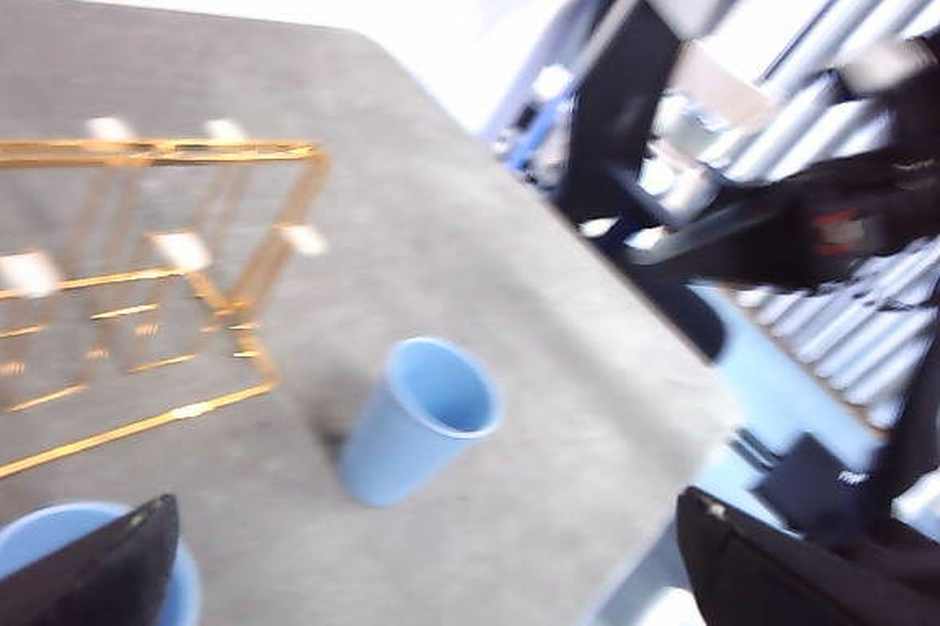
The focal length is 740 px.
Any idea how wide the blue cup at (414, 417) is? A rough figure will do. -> My estimate is 3 in.
